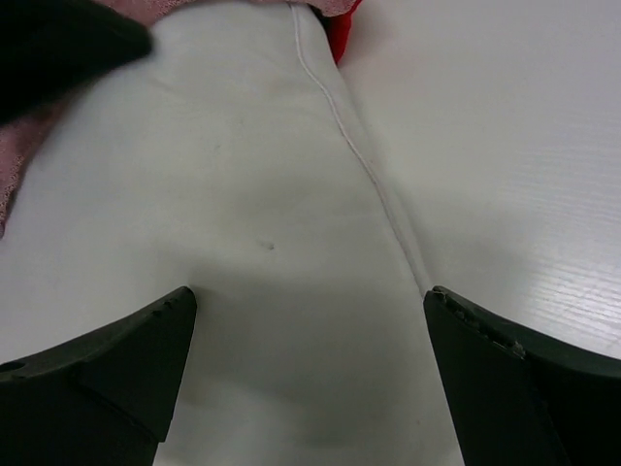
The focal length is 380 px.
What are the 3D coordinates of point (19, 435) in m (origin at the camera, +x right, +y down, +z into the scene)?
(-0.047, 0.032, 0.060)

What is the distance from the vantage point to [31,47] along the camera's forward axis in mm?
132

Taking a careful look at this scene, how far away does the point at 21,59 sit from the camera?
0.439 feet

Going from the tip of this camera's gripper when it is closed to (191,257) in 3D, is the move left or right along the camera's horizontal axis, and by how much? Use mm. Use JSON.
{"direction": "left", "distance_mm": 46}

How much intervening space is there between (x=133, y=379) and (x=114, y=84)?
122mm

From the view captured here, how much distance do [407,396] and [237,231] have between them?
9.4 centimetres

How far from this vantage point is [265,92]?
16.2 centimetres

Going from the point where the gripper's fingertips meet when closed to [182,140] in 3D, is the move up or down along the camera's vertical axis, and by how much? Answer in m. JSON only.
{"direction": "up", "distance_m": 0.062}

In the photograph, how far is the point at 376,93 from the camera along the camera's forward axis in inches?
11.62

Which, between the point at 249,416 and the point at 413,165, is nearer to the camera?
the point at 249,416

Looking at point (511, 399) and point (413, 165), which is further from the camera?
point (413, 165)

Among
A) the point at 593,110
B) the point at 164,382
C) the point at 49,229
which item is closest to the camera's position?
the point at 164,382

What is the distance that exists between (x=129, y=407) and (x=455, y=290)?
0.221 metres

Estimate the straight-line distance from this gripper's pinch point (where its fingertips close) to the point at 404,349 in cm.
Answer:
4.3

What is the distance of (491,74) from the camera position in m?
0.262

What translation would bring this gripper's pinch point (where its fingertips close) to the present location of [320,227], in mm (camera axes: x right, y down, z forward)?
(4, -26, 4)

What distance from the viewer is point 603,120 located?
23.3 centimetres

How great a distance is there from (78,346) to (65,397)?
20mm

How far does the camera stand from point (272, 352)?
0.480 feet

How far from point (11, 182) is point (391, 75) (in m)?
0.250

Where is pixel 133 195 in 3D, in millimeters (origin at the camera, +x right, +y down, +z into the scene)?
(-75, -16, 156)

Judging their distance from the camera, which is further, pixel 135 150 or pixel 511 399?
pixel 135 150

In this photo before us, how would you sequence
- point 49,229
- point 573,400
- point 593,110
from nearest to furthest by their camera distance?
point 573,400 < point 49,229 < point 593,110

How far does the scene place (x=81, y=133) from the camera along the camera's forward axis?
161mm

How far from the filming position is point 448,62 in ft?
0.901

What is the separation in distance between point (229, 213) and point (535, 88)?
224 mm

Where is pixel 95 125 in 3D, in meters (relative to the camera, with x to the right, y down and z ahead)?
(-0.093, -0.046, 0.160)
